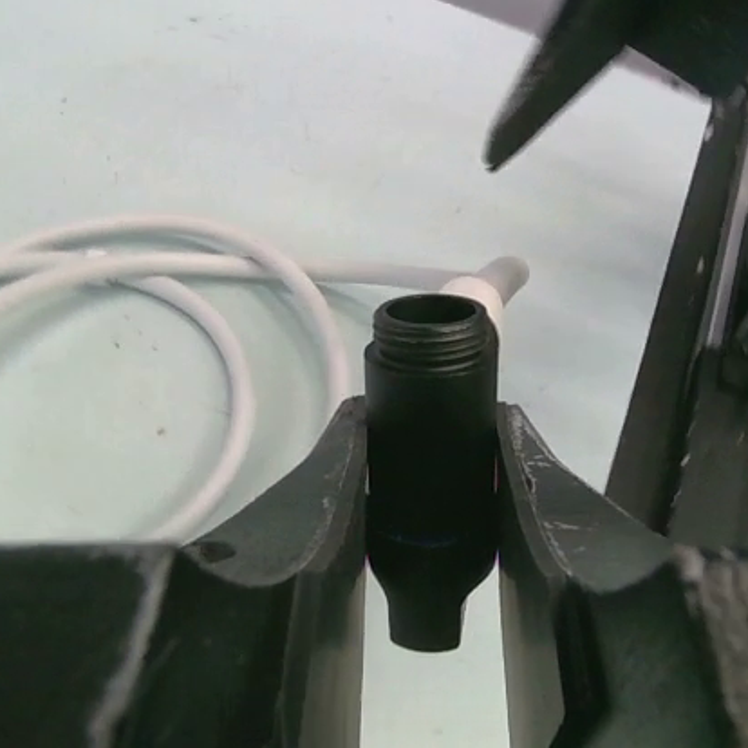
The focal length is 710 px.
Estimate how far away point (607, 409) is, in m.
0.457
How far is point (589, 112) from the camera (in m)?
0.647
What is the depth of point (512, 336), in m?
0.478
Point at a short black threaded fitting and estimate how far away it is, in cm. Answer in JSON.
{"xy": [430, 495], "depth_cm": 12.7}
